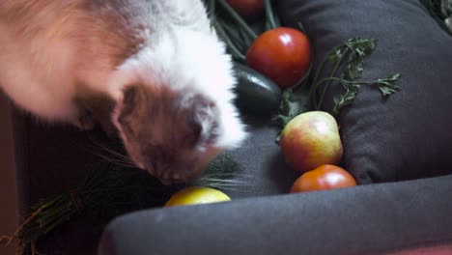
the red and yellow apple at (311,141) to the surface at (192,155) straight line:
16 centimeters
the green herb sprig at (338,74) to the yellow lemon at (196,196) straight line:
26 centimeters
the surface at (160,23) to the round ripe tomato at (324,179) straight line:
26 centimeters
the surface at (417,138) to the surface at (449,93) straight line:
7 centimeters
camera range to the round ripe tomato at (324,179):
84 centimeters
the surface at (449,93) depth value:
87 centimeters
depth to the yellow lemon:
80 centimeters
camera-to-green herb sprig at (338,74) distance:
93 centimeters
